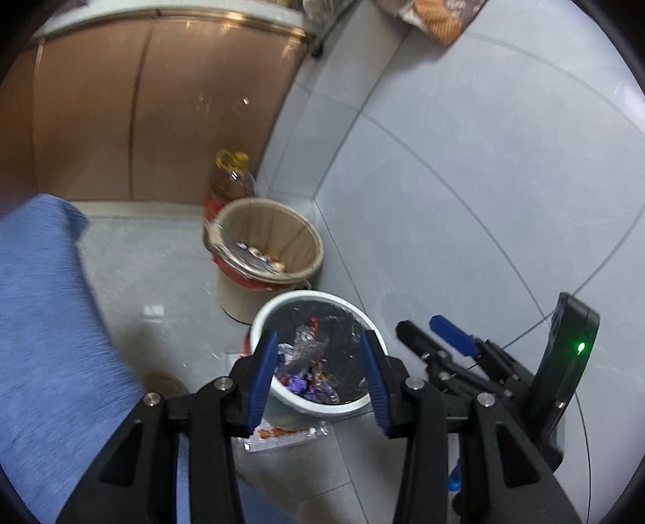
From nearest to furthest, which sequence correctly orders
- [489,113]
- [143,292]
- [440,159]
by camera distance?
[489,113], [440,159], [143,292]

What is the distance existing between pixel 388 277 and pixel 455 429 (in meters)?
0.419

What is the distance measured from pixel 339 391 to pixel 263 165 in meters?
0.689

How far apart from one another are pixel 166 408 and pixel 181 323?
662 millimetres

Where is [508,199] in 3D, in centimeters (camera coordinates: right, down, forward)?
(25.8, -9.8, 25.4)

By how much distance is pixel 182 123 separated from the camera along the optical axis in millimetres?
557

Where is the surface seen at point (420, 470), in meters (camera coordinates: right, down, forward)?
(0.026, 0.051, 0.044)

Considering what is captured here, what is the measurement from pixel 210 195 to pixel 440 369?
0.787m

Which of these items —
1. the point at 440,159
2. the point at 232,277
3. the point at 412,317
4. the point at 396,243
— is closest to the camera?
the point at 440,159

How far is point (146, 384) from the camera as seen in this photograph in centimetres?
46.3

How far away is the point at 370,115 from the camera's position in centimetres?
50.5

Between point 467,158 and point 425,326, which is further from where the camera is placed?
point 425,326

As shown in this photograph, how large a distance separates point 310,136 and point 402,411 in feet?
2.088

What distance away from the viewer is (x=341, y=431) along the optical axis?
0.573 metres

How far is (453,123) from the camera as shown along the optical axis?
317mm

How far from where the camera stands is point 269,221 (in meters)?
0.708

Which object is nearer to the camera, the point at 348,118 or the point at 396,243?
the point at 396,243

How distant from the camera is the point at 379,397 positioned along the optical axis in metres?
0.082

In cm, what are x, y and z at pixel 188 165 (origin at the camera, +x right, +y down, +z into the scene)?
(-42.9, -34.6, 67.7)

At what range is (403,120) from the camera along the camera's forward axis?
419 millimetres

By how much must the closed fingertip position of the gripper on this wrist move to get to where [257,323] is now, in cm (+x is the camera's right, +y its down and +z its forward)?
(-10.2, 5.3, 26.9)

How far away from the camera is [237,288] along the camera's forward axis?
0.584 meters

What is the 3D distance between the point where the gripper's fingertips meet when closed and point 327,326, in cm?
40.8

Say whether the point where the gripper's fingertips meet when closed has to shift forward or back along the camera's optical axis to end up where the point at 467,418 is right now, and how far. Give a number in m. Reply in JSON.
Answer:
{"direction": "back", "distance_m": 0.069}

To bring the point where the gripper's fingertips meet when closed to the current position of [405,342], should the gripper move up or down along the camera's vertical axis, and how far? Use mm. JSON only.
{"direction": "down", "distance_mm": 22}

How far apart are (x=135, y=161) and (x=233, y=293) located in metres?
0.559

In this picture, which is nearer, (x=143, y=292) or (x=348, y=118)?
(x=348, y=118)
